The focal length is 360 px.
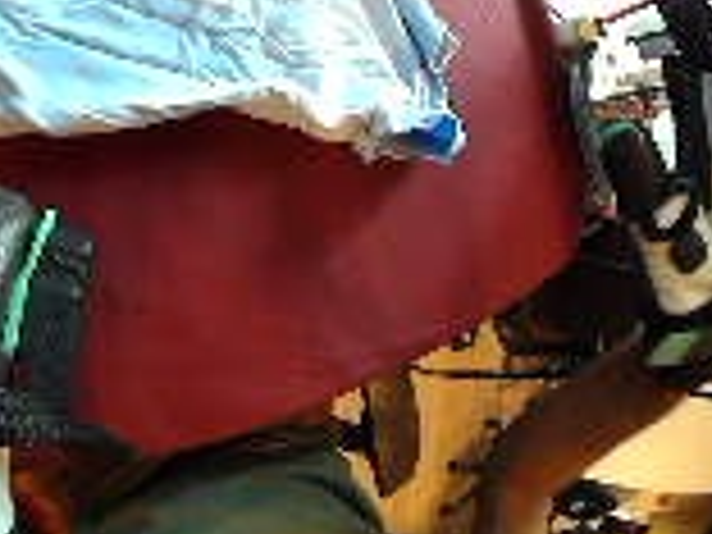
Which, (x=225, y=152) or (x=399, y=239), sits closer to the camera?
(x=225, y=152)

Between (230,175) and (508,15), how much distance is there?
507 mm

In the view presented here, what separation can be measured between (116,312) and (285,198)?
0.434 ft

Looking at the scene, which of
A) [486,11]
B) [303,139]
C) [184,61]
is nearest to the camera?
[184,61]

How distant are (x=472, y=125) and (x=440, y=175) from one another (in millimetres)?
89

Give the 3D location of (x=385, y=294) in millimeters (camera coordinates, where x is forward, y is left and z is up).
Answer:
(311, -26, -24)

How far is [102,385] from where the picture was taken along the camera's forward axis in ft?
0.58

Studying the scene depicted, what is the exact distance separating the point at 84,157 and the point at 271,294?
14.8cm

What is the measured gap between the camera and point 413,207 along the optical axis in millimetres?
320

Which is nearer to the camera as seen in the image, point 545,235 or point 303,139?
point 303,139

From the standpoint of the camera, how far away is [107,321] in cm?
17.5

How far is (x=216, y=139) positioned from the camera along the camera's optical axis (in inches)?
7.84

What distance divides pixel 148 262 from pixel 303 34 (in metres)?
0.20

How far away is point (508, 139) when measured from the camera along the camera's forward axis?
16.98 inches

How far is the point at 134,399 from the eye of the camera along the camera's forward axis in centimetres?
19.2

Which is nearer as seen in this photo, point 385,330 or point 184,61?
point 184,61

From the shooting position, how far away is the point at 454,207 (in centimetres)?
36.0

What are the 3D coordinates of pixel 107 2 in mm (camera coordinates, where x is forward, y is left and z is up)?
(129, 141, 147)

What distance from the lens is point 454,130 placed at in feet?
0.83

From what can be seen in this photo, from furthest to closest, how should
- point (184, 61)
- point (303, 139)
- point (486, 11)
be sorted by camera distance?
point (486, 11), point (303, 139), point (184, 61)

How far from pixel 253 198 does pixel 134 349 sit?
12.3 centimetres

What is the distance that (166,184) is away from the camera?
184 millimetres

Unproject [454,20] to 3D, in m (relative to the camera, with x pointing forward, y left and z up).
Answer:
(0.342, -0.129, 0.274)
